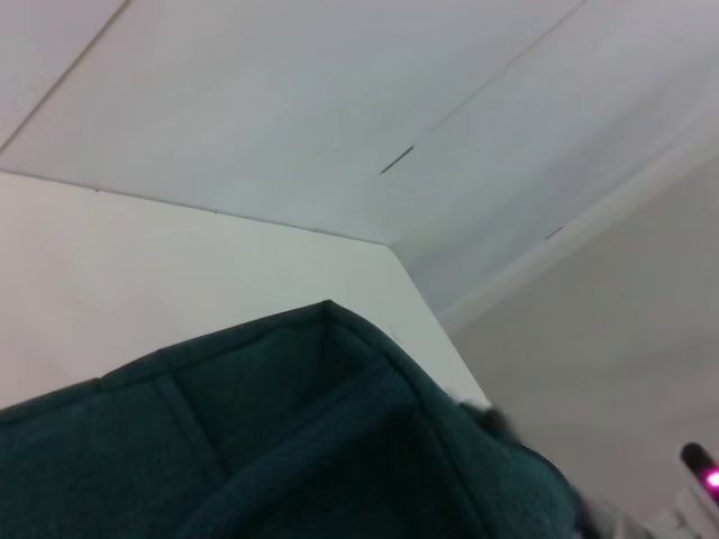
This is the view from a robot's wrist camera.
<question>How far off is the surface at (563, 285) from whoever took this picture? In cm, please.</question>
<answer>153.0</answer>
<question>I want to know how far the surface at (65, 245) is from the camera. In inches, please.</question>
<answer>16.9</answer>
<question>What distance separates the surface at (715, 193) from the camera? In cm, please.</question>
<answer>141.0</answer>
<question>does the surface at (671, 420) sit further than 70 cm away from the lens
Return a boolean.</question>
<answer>True</answer>
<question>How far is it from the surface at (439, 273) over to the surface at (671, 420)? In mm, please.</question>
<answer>681</answer>
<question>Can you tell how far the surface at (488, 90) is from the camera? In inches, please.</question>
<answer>25.9</answer>
